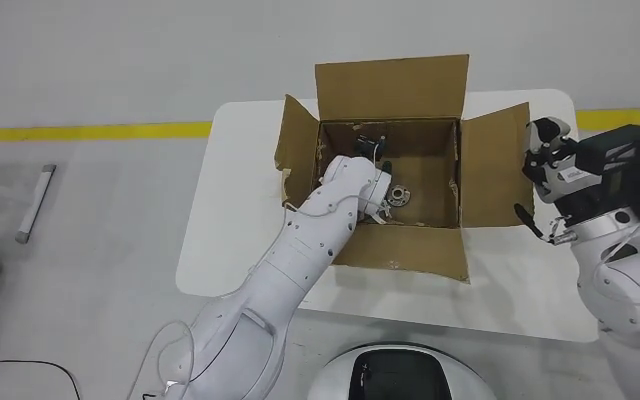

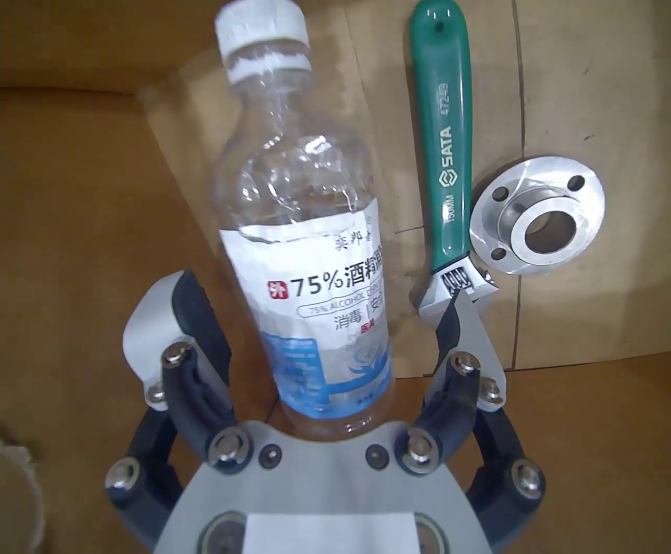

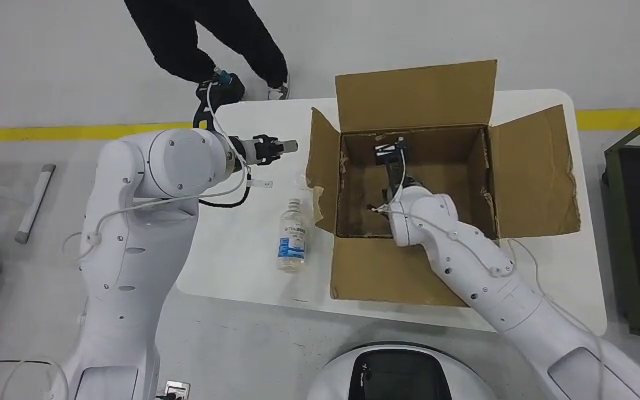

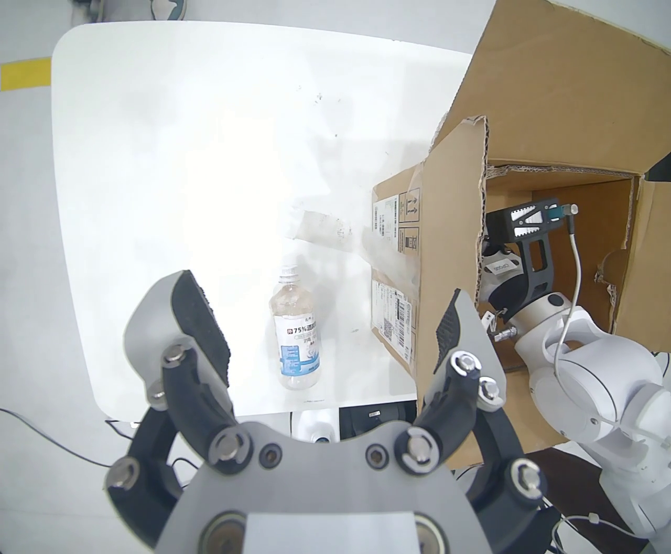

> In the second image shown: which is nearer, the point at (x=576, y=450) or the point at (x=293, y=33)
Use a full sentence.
Comparing the point at (x=576, y=450) with the point at (x=293, y=33), the nearer to the camera is the point at (x=293, y=33).
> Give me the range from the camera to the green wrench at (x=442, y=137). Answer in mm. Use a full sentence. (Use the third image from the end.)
Seen from the camera, the green wrench at (x=442, y=137) lies at a depth of 104 mm.
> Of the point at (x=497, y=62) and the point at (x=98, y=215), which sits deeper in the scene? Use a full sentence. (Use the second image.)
Ranking the point at (x=497, y=62) and the point at (x=98, y=215) by depth, the farther comes out as the point at (x=98, y=215).
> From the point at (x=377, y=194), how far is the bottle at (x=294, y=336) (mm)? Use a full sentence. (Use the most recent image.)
A string stretched from the point at (x=377, y=194) to the bottle at (x=294, y=336) would measure 238 mm.
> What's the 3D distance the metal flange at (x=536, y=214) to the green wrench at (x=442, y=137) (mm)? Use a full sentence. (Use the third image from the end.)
The metal flange at (x=536, y=214) and the green wrench at (x=442, y=137) sit about 54 mm from each other.
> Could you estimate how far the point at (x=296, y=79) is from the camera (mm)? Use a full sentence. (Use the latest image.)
From the lens, the point at (x=296, y=79) is about 342 mm away.
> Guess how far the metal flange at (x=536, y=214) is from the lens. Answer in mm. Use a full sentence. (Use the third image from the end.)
From the lens, the metal flange at (x=536, y=214) is about 105 mm away.
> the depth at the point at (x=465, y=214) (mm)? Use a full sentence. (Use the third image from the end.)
From where the picture was taken, the point at (x=465, y=214) is about 118 mm away.
